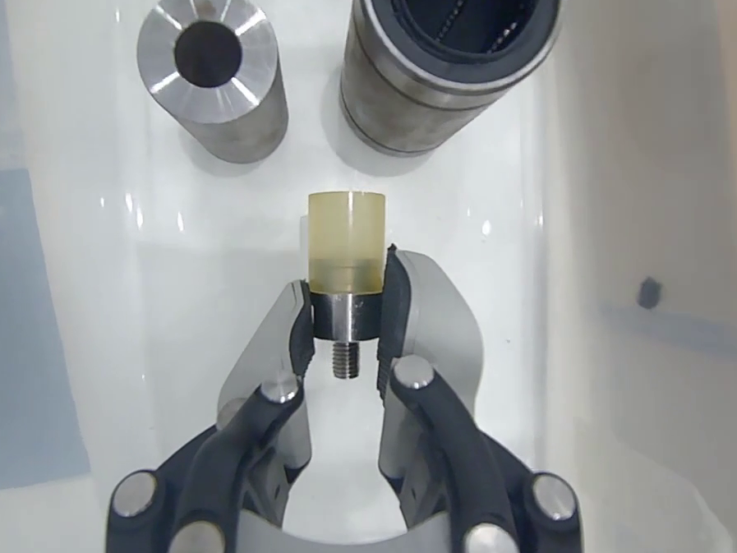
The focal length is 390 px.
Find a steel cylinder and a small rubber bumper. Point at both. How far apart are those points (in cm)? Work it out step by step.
Steel cylinder: pixel (209, 82), depth ≈ 11.0 cm
Small rubber bumper: pixel (347, 241), depth ≈ 11.6 cm
Difference in the image plane ≈ 5.9 cm
Depth difference = 11.6 - 11.0 = 0.6 cm
Distance = √(difference in the image plane² + depth difference²) = √(5.9² + 0.6²) = 5.9 cm
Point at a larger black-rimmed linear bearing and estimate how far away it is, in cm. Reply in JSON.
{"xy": [454, 13], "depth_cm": 11.9}
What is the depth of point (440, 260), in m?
0.17
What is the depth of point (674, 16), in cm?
10.3
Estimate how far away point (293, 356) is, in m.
0.10
